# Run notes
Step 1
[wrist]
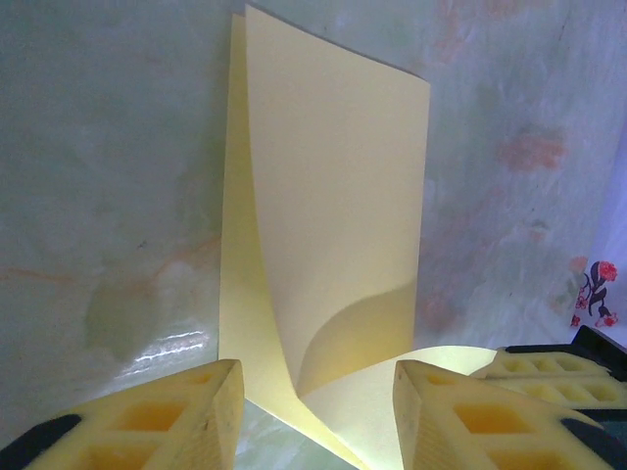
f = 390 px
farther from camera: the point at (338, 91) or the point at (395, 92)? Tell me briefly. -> the point at (395, 92)
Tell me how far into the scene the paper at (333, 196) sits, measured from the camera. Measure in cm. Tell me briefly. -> Estimated at 14 cm.
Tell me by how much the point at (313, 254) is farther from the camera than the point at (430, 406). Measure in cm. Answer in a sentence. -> The point at (313, 254) is 6 cm farther back.
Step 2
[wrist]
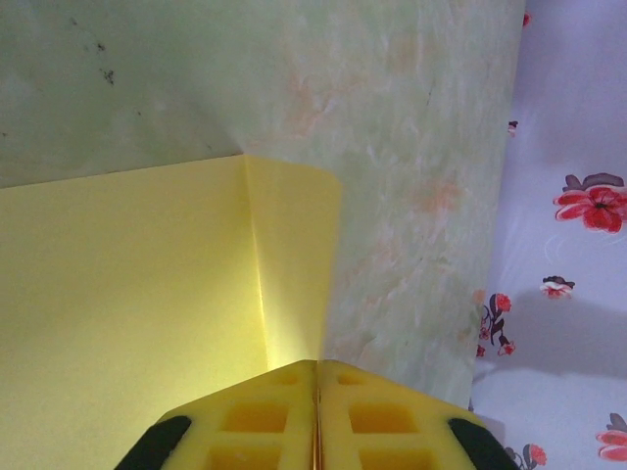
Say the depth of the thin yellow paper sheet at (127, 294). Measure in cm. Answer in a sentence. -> The thin yellow paper sheet at (127, 294) sits about 11 cm away.
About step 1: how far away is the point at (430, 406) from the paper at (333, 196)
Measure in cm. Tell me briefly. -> Looks like 8 cm.
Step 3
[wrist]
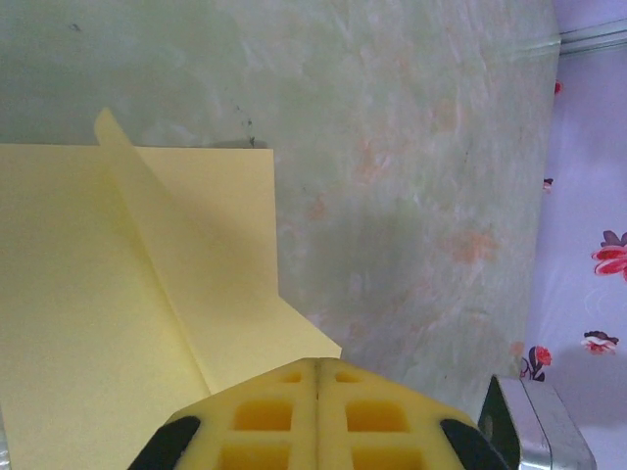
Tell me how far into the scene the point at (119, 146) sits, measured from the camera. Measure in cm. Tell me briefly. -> 11 cm, roughly.
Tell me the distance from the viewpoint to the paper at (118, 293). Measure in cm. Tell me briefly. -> About 12 cm.
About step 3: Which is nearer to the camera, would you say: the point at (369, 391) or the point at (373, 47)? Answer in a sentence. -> The point at (369, 391) is the nearer one.
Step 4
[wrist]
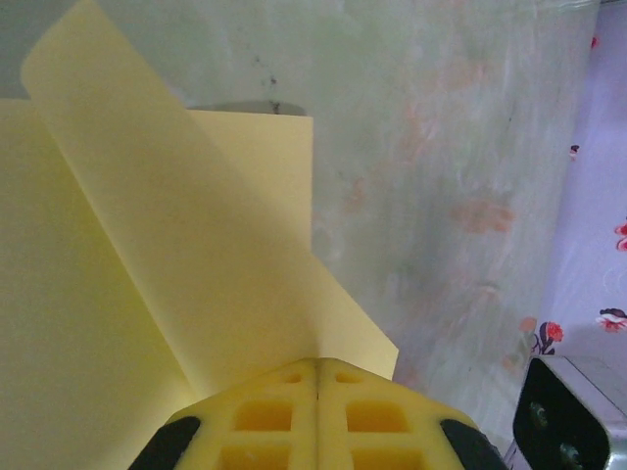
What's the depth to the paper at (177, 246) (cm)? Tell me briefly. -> Roughly 7 cm.
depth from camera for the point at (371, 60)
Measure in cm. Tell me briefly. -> Estimated at 14 cm.
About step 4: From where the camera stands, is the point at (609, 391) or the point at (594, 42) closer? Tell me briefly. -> Should be the point at (609, 391).
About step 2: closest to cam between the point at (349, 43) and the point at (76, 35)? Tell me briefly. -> The point at (76, 35), I think.
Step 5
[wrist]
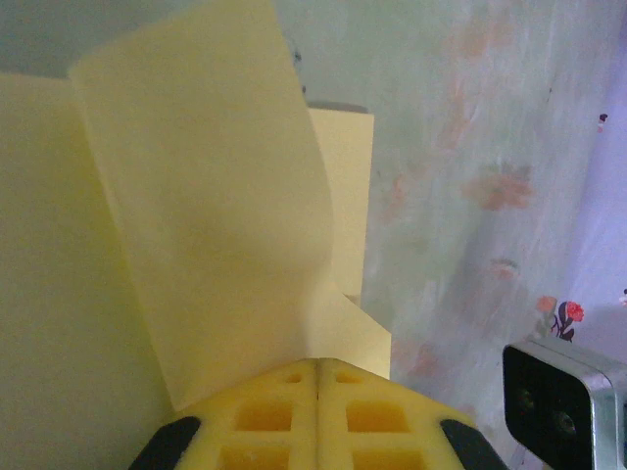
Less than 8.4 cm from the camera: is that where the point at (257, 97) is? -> Yes
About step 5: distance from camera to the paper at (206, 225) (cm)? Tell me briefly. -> Somewhere near 6 cm.
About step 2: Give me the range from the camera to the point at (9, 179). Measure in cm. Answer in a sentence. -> It's about 9 cm away.
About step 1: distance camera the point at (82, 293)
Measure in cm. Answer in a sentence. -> It's roughly 8 cm from the lens.
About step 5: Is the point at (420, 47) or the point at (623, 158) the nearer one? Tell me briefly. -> The point at (420, 47), by the look of it.
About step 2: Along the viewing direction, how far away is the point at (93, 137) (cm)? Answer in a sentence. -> That's 10 cm.
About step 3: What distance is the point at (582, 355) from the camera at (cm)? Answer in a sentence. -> That's 60 cm.
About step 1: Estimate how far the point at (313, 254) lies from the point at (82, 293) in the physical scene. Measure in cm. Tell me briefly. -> 7 cm or so.
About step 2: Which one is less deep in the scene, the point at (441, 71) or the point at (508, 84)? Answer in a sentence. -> The closer one is the point at (441, 71).
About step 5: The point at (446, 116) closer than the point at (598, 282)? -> Yes
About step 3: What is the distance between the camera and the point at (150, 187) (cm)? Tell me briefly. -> Depth: 12 cm.
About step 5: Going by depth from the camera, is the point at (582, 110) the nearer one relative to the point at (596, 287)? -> Yes
